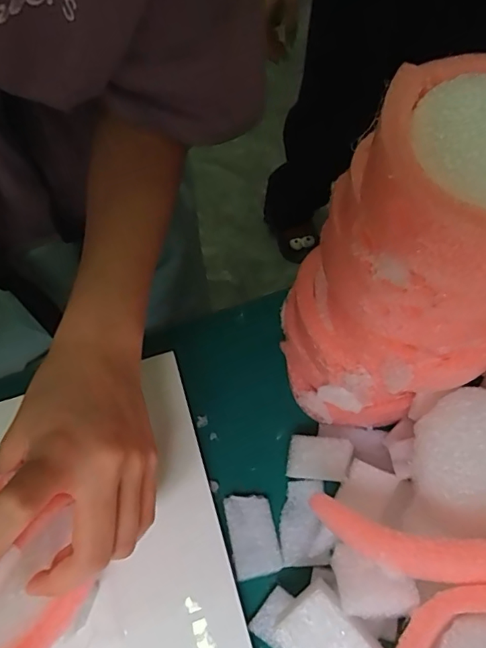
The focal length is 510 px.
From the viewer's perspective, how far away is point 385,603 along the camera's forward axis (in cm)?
23.9

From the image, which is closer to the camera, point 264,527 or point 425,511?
point 425,511

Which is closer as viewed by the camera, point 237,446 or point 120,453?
point 120,453

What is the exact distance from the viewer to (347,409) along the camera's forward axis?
311 mm

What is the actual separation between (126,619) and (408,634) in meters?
0.15

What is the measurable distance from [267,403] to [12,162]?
25.7 centimetres

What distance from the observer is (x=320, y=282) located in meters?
0.29

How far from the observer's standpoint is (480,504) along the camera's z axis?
24.3cm

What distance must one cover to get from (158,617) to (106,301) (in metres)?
0.18

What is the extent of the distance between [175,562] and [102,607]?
0.04m

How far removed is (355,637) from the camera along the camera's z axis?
237mm

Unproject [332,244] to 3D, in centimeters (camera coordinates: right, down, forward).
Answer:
(4.3, -3.8, 24.1)

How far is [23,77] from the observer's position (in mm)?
288

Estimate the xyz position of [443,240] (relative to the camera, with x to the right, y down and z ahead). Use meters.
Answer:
(0.065, -0.027, 0.160)

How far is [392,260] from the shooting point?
186 mm

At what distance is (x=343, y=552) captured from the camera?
255 millimetres

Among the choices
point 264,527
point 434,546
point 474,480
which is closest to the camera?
point 434,546

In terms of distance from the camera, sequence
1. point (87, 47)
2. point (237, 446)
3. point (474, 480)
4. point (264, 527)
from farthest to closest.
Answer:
1. point (237, 446)
2. point (264, 527)
3. point (87, 47)
4. point (474, 480)

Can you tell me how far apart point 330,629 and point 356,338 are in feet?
0.46

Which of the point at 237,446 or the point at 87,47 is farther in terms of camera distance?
the point at 237,446

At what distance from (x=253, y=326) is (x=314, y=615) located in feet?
0.68

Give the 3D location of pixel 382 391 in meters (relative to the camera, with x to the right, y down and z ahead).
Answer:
(0.074, 0.036, 0.263)

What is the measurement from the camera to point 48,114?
401 mm
